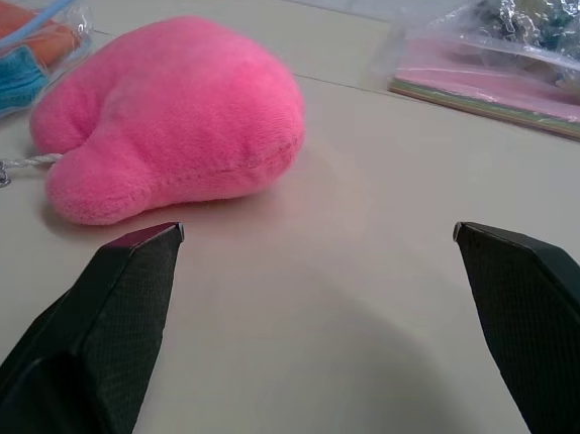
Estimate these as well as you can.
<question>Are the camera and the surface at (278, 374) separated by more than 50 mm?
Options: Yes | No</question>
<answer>Yes</answer>
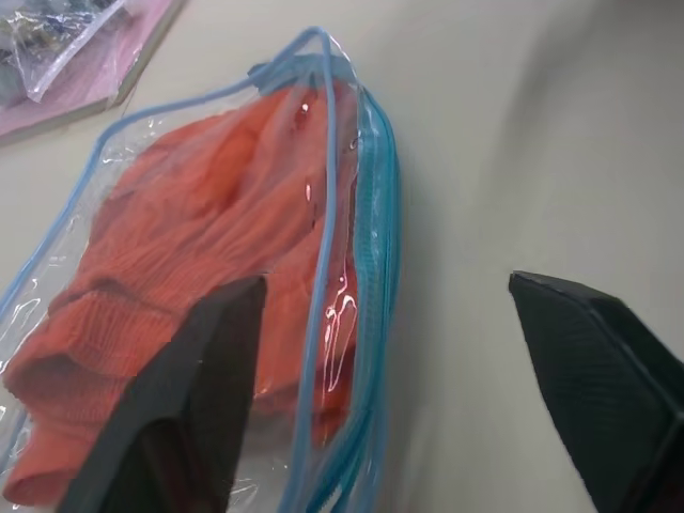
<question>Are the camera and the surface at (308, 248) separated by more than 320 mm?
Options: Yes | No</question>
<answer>No</answer>
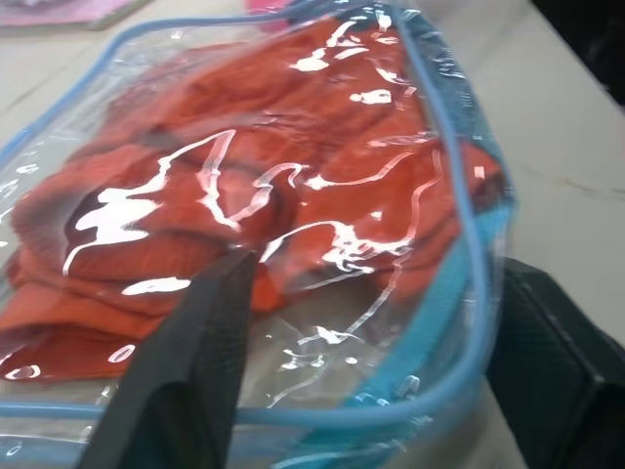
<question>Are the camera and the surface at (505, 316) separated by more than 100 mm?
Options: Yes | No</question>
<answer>No</answer>
